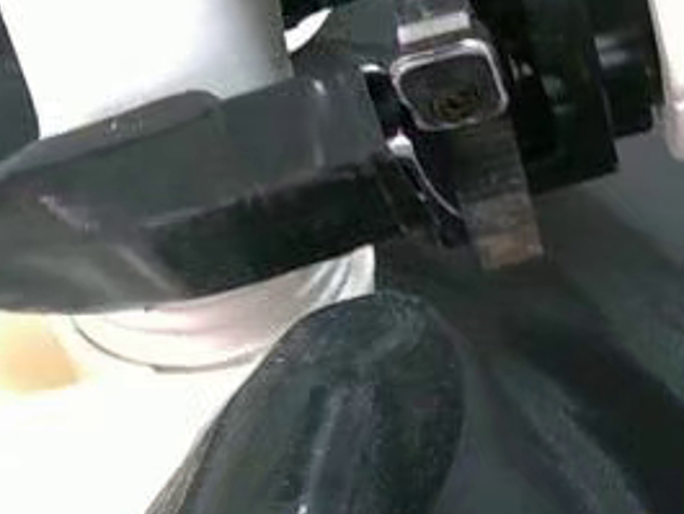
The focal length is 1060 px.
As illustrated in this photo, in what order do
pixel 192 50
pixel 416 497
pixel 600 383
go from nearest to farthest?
pixel 416 497, pixel 192 50, pixel 600 383

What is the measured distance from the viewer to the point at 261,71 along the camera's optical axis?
14.1cm

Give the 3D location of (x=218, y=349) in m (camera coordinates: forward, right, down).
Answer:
(0.165, -0.018, 0.014)

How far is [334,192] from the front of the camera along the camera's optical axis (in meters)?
0.124

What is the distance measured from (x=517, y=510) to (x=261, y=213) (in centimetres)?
8.2

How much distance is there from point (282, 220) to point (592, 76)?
0.132 ft

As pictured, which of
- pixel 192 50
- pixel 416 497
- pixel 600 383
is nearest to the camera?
pixel 416 497

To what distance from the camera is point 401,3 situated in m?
0.120

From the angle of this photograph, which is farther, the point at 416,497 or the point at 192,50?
the point at 192,50

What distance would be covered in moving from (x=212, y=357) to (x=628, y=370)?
81 millimetres

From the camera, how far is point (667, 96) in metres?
0.121

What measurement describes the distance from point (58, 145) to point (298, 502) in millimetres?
79

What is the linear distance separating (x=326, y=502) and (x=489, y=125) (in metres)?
0.063

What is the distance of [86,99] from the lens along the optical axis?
13.7 cm

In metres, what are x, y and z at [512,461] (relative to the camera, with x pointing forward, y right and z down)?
(0.186, 0.031, 0.036)

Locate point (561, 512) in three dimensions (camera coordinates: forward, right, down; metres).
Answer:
(0.178, 0.038, 0.044)

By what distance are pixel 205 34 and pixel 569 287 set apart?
0.107m

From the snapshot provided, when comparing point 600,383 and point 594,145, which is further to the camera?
point 600,383

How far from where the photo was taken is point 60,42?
136 mm

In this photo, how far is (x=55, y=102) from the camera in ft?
0.460

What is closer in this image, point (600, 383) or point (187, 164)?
point (187, 164)

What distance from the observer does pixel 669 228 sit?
0.741ft

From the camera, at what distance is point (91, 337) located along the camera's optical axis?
0.173m
